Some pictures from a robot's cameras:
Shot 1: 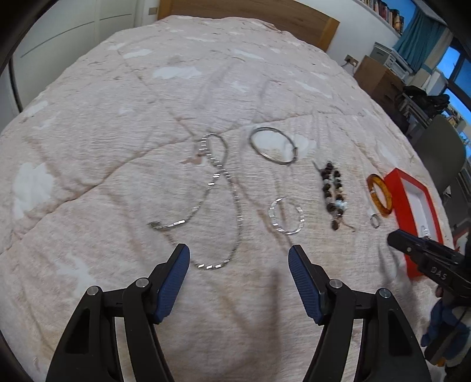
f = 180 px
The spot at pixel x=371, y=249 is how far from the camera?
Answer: 179mm
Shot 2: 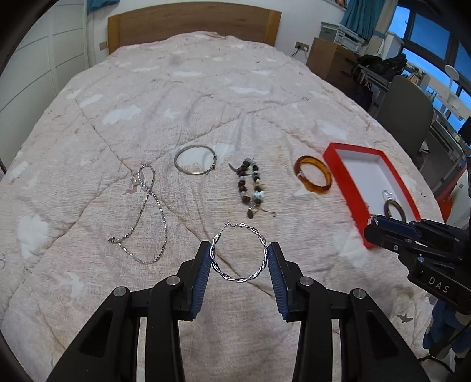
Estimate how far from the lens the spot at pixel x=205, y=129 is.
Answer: 317mm
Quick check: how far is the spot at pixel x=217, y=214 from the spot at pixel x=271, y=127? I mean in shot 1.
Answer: 157mm
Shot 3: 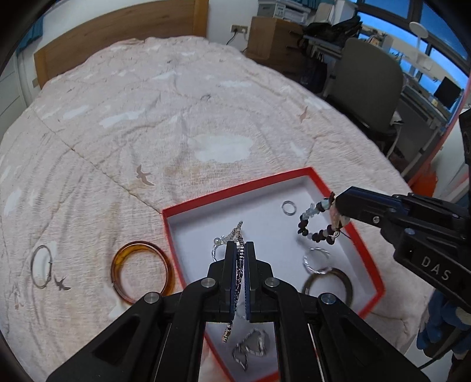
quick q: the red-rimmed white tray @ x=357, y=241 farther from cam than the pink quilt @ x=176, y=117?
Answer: No
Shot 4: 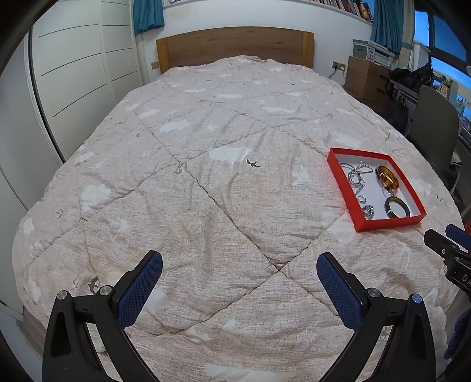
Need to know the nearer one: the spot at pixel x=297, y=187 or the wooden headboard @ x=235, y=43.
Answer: The spot at pixel x=297, y=187
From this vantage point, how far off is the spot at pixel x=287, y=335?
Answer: 174mm
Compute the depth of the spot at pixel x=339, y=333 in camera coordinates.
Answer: 165mm
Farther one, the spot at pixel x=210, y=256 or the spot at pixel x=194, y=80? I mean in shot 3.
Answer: The spot at pixel x=194, y=80
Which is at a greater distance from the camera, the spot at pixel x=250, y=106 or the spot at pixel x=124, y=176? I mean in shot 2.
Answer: The spot at pixel x=250, y=106
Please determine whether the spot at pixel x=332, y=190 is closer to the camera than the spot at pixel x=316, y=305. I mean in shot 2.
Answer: No
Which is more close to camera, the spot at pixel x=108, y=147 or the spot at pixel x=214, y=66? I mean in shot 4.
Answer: The spot at pixel x=108, y=147
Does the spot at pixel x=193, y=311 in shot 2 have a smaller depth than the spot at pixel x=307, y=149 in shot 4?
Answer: Yes
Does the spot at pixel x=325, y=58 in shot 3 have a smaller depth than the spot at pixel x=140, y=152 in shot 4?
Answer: No
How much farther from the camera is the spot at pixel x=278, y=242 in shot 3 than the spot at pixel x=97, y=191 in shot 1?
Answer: 78mm
